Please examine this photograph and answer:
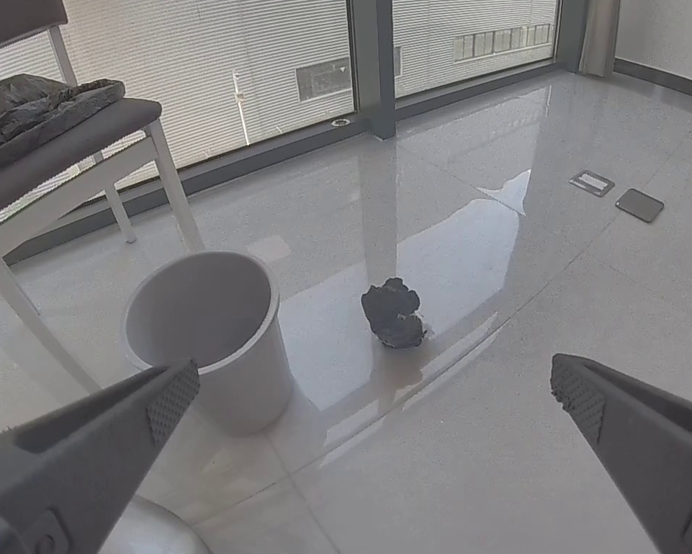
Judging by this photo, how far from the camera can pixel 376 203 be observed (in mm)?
1009

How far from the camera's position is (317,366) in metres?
0.701

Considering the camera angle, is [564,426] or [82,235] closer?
[564,426]

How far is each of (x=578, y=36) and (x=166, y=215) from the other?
2.258 metres

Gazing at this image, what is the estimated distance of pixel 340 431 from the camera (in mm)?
617

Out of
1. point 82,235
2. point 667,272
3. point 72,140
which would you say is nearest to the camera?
point 72,140

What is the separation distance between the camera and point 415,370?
0.674 m

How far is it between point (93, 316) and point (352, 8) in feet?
3.908

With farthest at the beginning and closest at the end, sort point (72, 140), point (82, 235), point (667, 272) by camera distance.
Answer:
point (82, 235) > point (667, 272) > point (72, 140)

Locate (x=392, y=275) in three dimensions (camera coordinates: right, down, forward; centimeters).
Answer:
(10.3, -0.2, 83.1)

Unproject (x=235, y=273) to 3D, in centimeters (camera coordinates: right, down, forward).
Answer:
(-17.9, -0.2, 60.1)

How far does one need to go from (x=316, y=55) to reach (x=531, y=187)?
0.839 meters

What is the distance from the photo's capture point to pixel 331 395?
0.663 metres

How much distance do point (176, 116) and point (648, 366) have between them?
1.359 meters

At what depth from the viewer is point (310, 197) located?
106.4 centimetres

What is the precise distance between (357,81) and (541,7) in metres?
1.291

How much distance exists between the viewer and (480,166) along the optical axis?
3.588 feet

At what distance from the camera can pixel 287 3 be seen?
3.141 ft

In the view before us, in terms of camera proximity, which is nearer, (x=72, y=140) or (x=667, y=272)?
(x=72, y=140)

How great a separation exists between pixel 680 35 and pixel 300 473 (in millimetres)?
2546

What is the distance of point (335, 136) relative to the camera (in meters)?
1.262

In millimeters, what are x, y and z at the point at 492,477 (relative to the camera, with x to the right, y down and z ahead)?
(214, 315, 532)

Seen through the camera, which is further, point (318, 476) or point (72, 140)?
point (318, 476)
